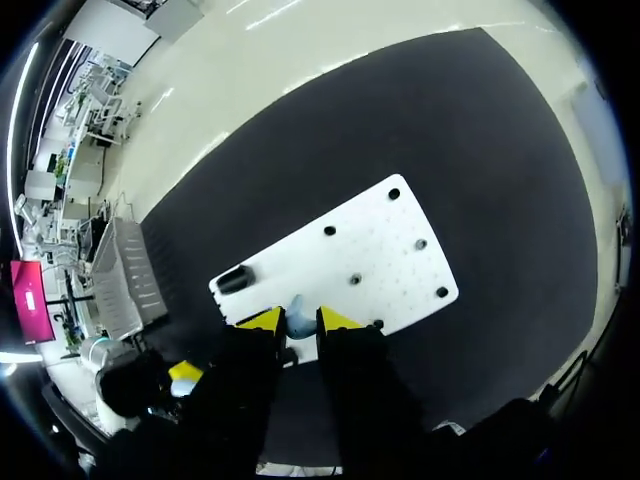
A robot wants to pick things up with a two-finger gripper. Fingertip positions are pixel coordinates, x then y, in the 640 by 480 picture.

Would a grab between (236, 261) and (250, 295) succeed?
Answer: Yes

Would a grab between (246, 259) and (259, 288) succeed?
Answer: Yes

